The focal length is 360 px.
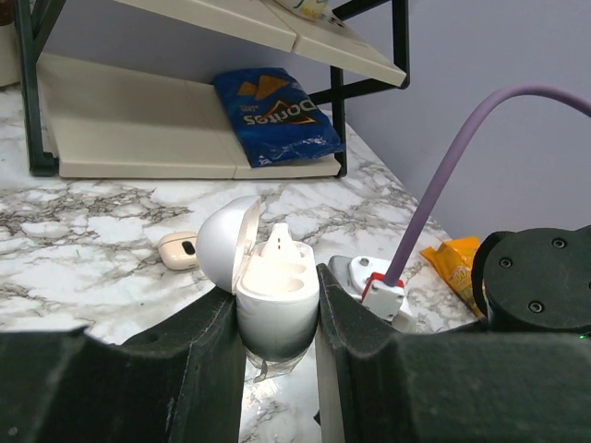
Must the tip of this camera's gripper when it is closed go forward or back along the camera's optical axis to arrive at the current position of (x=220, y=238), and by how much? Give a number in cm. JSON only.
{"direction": "back", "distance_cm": 4.9}

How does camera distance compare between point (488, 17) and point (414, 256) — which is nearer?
point (414, 256)

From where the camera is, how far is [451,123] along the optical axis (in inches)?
31.94

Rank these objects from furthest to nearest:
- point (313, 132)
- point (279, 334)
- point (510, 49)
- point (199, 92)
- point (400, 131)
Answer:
point (400, 131)
point (510, 49)
point (199, 92)
point (313, 132)
point (279, 334)

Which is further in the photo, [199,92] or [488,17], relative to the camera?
[488,17]

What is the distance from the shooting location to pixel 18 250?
0.340m

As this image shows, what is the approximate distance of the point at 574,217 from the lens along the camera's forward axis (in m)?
0.660

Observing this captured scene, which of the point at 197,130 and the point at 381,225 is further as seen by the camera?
the point at 381,225

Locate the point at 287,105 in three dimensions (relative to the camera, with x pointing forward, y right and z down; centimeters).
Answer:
(65.8, -1.9, -21.9)

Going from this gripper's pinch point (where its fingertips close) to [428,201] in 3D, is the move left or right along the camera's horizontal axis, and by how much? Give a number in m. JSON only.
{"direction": "right", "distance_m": 0.071}

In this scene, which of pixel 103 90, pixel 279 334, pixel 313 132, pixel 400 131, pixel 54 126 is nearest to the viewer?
pixel 279 334

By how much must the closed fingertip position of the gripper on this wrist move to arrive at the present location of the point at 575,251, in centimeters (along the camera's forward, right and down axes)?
(2.7, 14.3, -0.6)

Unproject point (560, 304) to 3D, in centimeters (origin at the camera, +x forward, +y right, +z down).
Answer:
(16.6, 12.2, 3.6)

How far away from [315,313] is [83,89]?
1.814 ft

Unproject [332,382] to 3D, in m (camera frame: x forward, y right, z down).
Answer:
(0.072, 0.007, 0.031)

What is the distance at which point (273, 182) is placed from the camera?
2.027ft

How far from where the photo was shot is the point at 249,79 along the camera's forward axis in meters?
0.715

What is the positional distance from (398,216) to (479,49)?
39.2cm

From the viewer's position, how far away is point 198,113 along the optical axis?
0.606 m

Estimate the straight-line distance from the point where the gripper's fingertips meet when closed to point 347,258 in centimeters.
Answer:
9.2

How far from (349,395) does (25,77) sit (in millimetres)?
484

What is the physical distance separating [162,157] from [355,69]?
298 millimetres

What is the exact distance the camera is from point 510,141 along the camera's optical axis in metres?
0.725

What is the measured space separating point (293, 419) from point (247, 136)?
1.394 feet

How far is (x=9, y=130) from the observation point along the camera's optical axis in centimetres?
43.1

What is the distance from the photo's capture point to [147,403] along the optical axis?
5.2cm

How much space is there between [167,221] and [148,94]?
0.255 meters
